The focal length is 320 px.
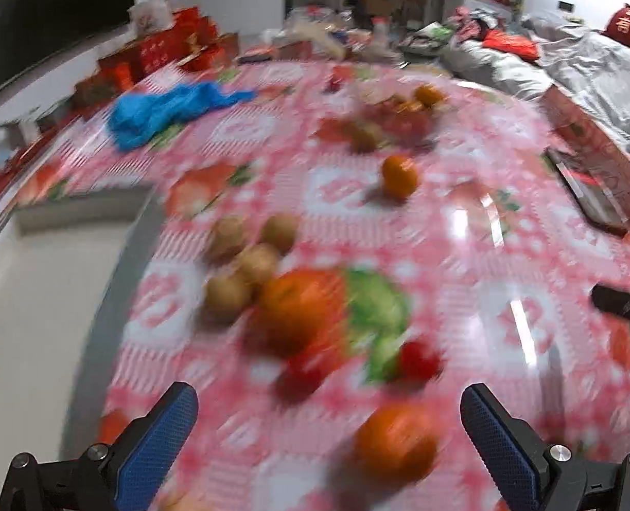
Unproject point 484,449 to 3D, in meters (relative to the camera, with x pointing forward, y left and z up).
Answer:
(0.077, -0.054, -0.061)

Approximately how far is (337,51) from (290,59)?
5.20 inches

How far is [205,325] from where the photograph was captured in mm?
181

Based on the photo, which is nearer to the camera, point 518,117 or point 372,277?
point 372,277

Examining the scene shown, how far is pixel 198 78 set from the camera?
0.53 m

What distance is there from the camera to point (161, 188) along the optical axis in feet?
0.92

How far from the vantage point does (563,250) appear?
0.23m

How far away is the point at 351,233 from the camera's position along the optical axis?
0.760 ft

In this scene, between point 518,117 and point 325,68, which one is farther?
point 325,68

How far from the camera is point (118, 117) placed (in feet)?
1.23

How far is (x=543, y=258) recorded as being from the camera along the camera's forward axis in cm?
21.7

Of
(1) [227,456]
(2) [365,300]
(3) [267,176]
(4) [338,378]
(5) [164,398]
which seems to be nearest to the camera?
(5) [164,398]

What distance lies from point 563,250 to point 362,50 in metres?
0.82

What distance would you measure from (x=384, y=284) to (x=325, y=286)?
38 millimetres

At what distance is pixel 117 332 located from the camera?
0.16m

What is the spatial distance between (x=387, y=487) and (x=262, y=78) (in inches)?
22.91

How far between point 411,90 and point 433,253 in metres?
0.25

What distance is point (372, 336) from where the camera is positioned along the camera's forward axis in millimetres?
175

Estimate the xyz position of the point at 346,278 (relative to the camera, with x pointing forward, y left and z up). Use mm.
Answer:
(204, -20, -15)

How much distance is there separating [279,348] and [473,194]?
8.82 inches

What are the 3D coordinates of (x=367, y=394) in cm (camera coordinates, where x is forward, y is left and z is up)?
(15.3, -2.7, -7.2)

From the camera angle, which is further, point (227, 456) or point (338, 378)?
point (338, 378)

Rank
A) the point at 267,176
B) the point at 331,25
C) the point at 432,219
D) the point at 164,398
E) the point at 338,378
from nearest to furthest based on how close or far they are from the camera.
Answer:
the point at 164,398
the point at 338,378
the point at 432,219
the point at 267,176
the point at 331,25
